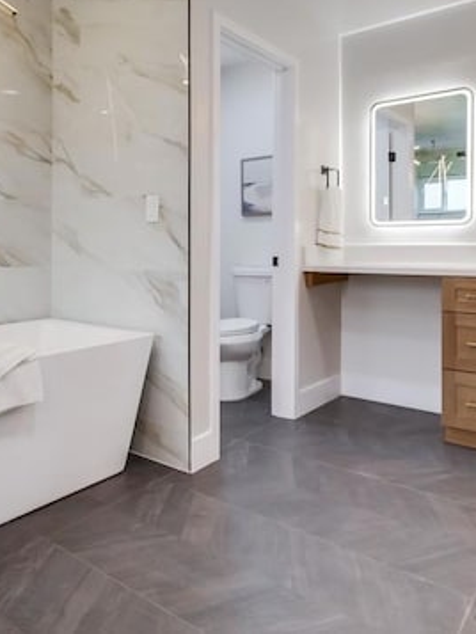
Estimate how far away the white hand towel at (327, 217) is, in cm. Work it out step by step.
Edge pixels: (330, 185), (328, 248)
Actual span ≈ 40.8 cm
Span in pixels = √((330 - 328)² + (248 - 185)²) = 63 px
Focal length ≈ 530 px
Depth = focal length × actual span / span in pixels = 530 × 40.8 / 63 = 343.2 cm
